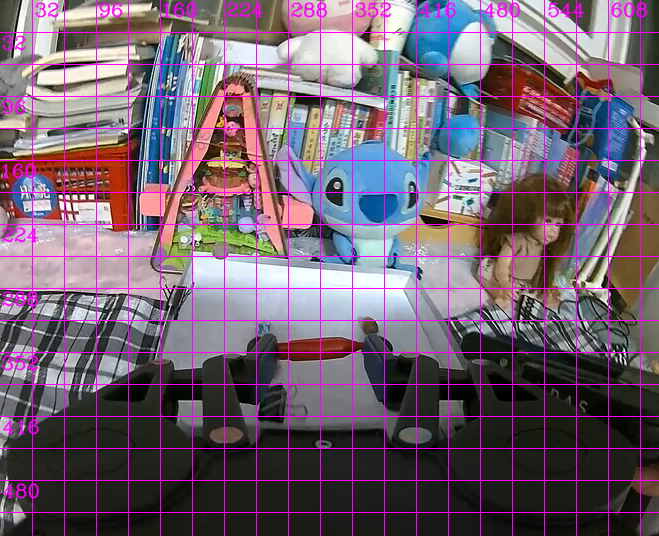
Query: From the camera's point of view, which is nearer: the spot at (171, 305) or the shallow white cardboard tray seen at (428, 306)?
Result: The spot at (171, 305)
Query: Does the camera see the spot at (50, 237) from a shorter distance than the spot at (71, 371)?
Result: No
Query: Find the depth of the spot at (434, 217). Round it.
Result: 55 centimeters
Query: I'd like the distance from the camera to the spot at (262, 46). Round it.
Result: 51 centimeters
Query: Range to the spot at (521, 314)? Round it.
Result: 47 centimeters
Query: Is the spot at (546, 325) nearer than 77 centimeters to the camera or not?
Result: Yes
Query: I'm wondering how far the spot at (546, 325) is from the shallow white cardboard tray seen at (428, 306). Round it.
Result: 26 centimeters
